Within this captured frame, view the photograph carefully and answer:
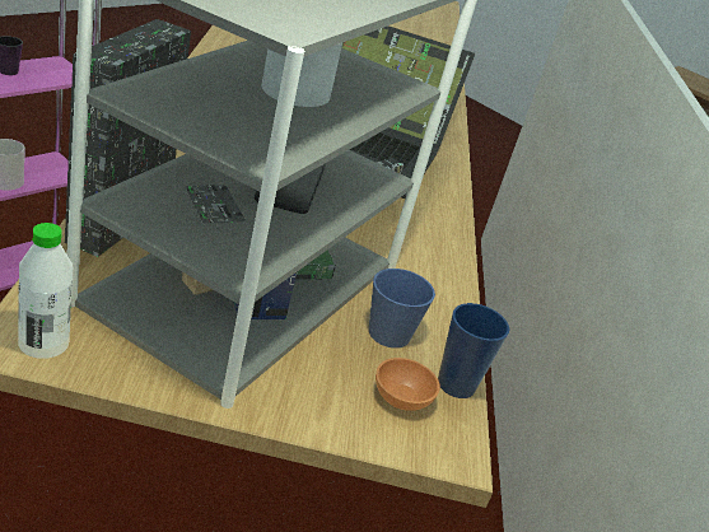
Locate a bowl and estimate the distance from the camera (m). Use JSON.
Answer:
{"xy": [406, 383], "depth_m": 1.069}

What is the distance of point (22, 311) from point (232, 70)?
1.254ft

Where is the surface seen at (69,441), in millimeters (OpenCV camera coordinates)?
(-655, 402, 1911)

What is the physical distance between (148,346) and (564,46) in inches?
75.10

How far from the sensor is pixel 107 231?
44.93 inches

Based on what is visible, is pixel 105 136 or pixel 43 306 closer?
pixel 43 306

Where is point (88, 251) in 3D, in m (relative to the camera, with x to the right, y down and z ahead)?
(-0.368, -0.020, 1.145)

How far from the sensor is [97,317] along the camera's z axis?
1037 millimetres

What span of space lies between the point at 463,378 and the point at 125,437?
1.158m

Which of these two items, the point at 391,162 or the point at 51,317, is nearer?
the point at 51,317

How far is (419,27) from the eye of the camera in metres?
2.326

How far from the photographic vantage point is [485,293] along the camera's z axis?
280.8 cm

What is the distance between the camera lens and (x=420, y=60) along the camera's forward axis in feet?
5.475

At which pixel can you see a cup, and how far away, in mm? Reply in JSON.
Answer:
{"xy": [393, 316], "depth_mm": 1091}

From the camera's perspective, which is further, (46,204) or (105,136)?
(46,204)

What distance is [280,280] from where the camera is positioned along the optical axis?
3.102 ft

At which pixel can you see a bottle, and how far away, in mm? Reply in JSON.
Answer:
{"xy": [45, 295], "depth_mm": 914}

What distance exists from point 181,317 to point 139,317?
0.053 meters

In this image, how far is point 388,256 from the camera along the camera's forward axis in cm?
127.9

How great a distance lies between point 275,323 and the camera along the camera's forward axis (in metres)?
1.099
